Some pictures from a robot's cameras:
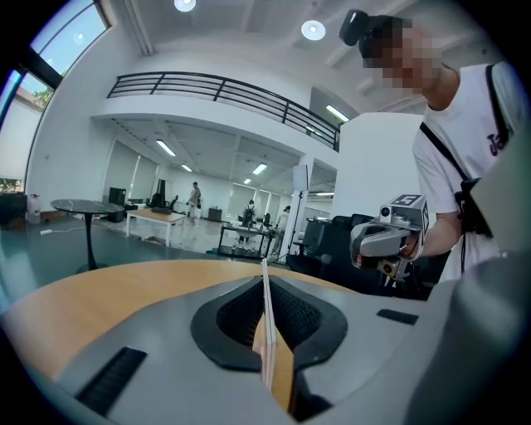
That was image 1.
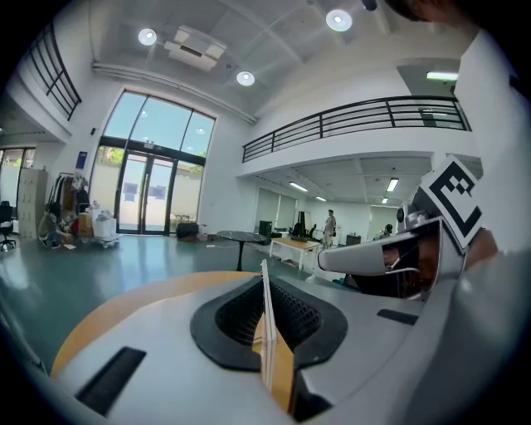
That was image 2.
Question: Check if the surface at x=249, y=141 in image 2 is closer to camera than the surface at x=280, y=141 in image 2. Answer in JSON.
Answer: {"answer": false}

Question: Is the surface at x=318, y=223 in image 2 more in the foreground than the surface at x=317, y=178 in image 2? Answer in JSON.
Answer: {"answer": false}

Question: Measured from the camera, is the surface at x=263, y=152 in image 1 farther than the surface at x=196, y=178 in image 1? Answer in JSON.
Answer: {"answer": false}

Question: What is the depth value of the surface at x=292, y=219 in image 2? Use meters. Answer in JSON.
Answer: {"answer_m": 6.93}

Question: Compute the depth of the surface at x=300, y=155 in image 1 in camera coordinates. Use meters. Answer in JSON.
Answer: {"answer_m": 2.29}

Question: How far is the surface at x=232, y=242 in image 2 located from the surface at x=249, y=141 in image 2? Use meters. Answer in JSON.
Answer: {"answer_m": 3.59}

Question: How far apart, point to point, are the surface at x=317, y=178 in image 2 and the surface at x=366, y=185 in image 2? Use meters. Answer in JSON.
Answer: {"answer_m": 1.58}

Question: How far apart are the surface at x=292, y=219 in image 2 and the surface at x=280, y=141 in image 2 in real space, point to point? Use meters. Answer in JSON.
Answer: {"answer_m": 4.60}

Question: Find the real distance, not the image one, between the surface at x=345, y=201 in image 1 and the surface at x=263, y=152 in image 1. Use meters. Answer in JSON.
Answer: {"answer_m": 2.25}

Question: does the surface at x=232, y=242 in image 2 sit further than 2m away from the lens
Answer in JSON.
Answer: {"answer": true}

